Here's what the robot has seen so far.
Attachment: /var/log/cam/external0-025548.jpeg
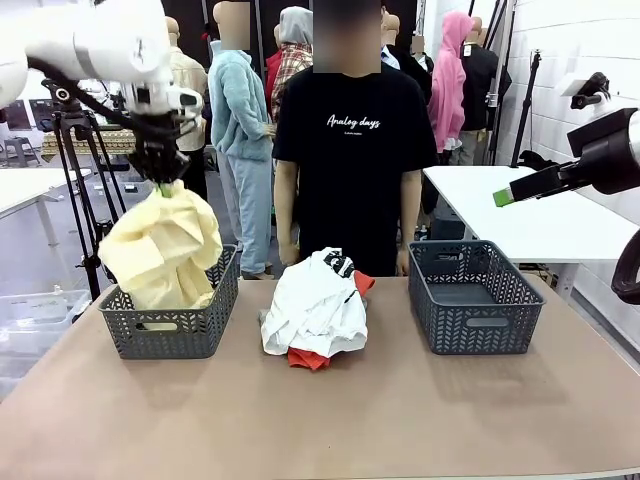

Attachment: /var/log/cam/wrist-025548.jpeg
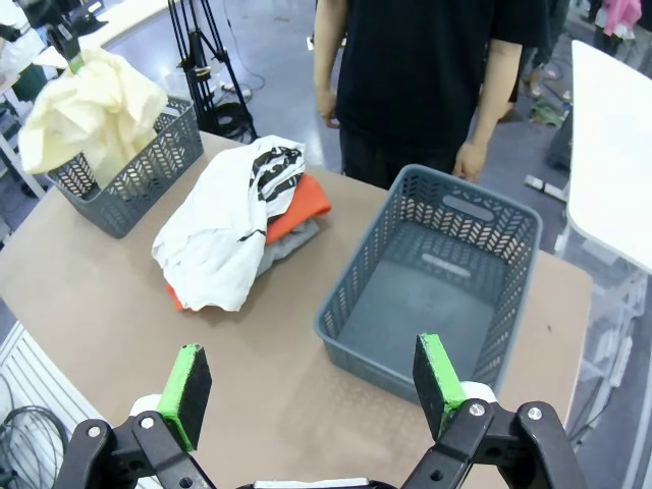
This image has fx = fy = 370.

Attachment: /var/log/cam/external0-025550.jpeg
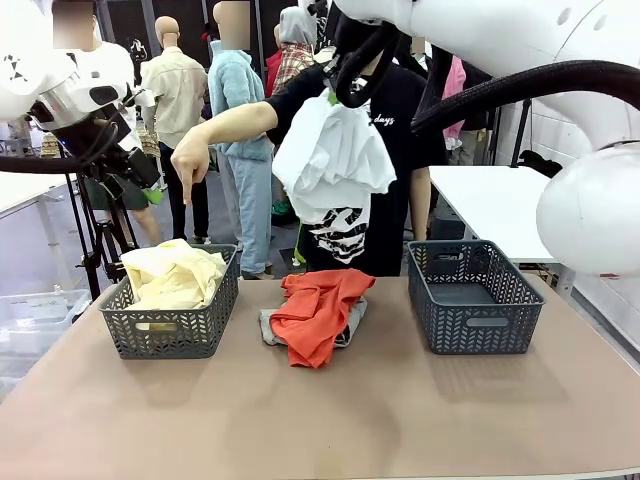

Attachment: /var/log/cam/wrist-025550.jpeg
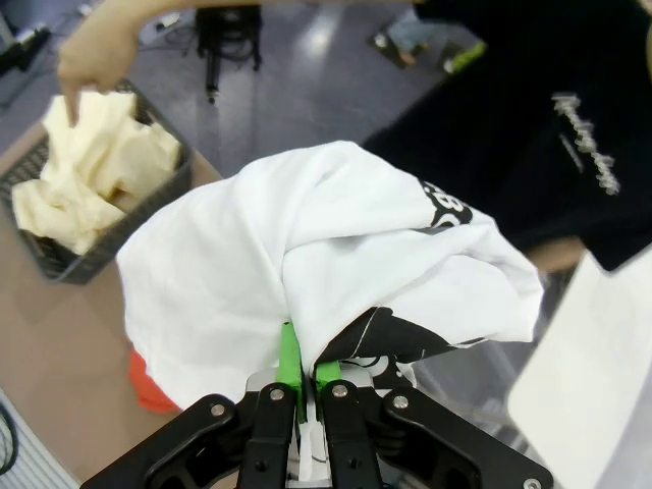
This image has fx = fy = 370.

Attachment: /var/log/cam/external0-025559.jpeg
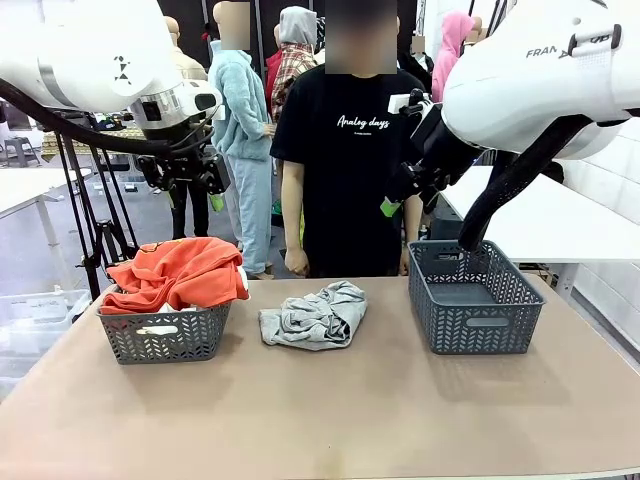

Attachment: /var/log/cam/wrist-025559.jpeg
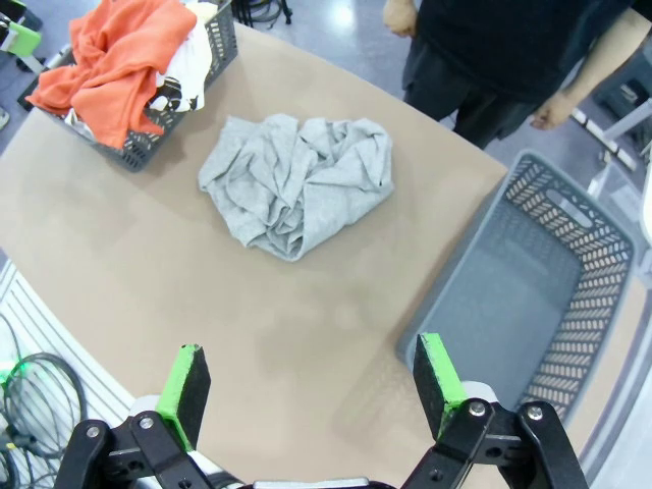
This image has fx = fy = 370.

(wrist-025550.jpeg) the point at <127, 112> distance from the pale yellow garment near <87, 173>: 0.125 m
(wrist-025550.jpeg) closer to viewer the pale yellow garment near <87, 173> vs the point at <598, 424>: the pale yellow garment near <87, 173>
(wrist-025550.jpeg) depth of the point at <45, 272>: 0.433 m
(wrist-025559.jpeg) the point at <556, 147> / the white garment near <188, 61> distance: 1.693 m
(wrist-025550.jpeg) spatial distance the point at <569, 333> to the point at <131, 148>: 1.051 m
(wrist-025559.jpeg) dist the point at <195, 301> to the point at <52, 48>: 2.419 m
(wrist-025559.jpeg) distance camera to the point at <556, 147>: 1.496 m
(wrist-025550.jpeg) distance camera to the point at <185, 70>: 1.587 m
